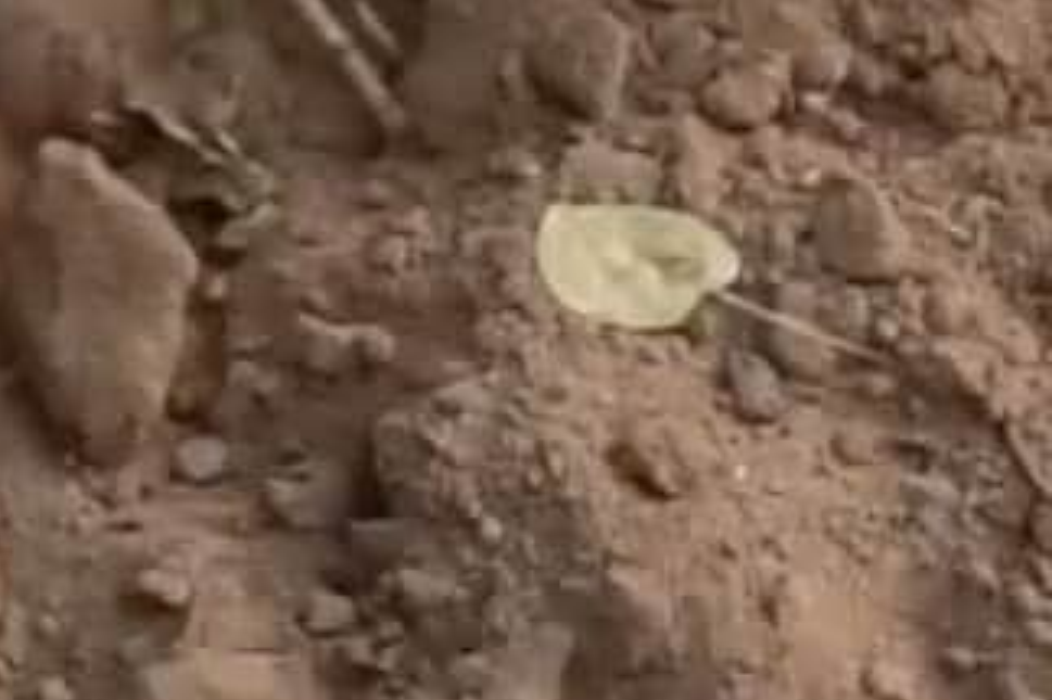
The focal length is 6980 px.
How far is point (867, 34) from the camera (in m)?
0.690
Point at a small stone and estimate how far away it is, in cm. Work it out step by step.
Position in the image: (96, 297)
Endpoints: (76, 144), (118, 460)
Span in the image = sqrt((118 - 76)^2 + (460 - 144)^2) = 319 px
Real span ≈ 3.1 cm
Distance from the camera = focal length * real span / span in the image = 6980 * 3.1 / 319 = 67.8 cm
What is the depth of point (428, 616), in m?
0.660
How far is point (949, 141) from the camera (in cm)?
68.4
